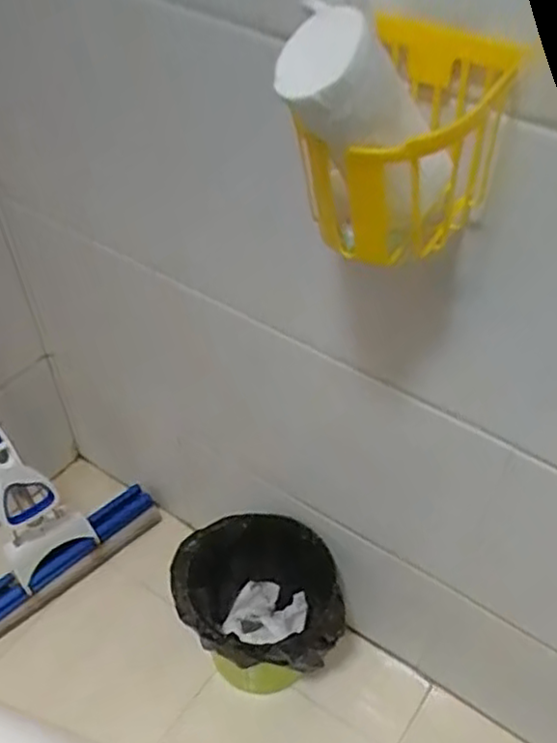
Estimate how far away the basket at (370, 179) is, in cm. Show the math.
Opposite edges: (430, 21), (355, 261)
Actual span ≈ 17.0 cm
Span in pixels = √((430 − 355)² + (261 − 21)²) = 251 px
Focal length ≈ 710 px
Depth = focal length × actual span ÷ span in pixels = 710 × 17.0 ÷ 251 = 48.1 cm
